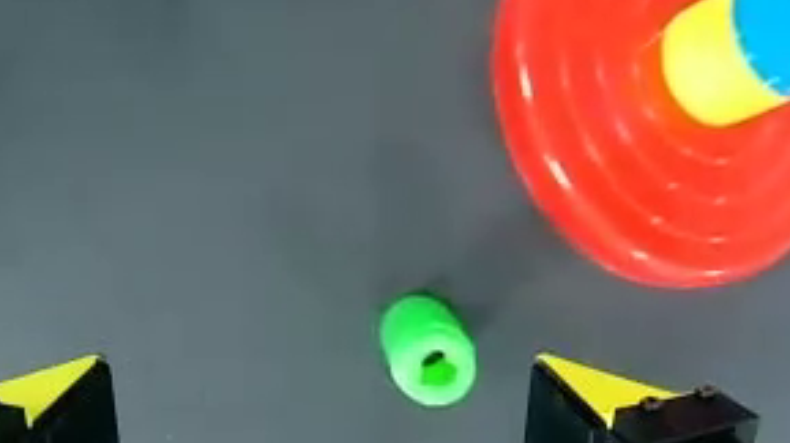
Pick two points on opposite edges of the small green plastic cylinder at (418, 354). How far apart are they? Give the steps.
Real size ≈ 2.4 cm
Endpoints: (389, 369), (465, 331)
Apparent size = sqrt((465 - 389)^2 + (369 - 331)^2) = 85 px
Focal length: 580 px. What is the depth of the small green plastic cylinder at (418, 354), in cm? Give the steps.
Distance = focal length * real size / apparent size = 580 * 2.4 / 85 = 16.4 cm
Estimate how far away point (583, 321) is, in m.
0.204
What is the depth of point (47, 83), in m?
0.225
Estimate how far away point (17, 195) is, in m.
0.222
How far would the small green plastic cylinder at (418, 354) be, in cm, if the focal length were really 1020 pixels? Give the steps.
Distance = focal length * real size / apparent size = 1020 * 2.4 / 85 = 28.8 cm
